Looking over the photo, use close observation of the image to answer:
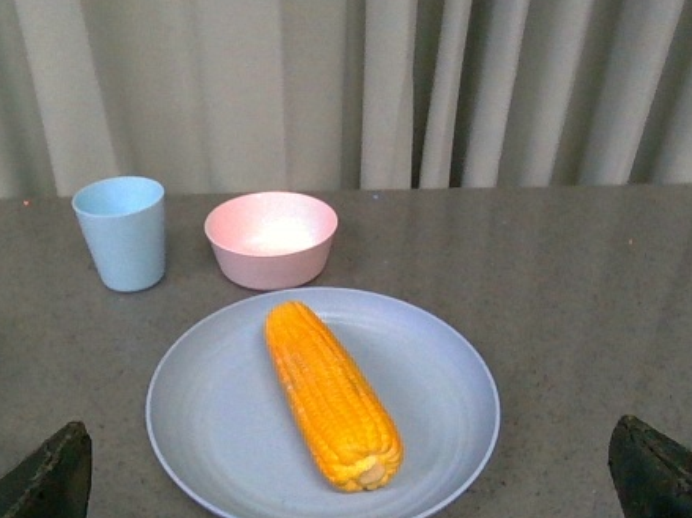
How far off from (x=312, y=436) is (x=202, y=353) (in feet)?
0.403

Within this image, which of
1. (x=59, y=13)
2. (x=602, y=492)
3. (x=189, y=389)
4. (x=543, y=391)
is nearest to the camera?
(x=602, y=492)

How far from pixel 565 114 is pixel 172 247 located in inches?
17.84

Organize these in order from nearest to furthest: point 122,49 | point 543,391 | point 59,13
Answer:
1. point 543,391
2. point 59,13
3. point 122,49

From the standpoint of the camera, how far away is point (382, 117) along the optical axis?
68.7 cm

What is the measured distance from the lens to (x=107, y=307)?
0.517 m

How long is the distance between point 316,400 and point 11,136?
1.753 ft

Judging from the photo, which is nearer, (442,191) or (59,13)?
(59,13)

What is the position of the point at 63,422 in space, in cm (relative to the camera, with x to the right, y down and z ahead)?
(-18.9, 11.0, 40.1)

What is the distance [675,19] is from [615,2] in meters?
0.062

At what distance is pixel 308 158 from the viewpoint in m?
0.719

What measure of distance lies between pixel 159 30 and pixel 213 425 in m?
0.450

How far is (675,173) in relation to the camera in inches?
29.77

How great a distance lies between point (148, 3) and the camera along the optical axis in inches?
25.25

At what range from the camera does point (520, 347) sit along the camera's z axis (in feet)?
1.605

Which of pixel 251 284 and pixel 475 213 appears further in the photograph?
pixel 475 213

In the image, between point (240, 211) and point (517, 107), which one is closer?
point (240, 211)

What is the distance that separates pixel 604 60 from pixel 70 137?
1.925 feet

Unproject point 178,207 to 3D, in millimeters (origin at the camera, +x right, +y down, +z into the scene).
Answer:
(-183, -57, 679)

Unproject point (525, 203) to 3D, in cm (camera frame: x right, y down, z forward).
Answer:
(19.5, -5.9, 70.8)

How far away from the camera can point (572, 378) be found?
46.0 centimetres

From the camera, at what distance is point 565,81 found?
0.695 m

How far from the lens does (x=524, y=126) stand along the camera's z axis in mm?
729
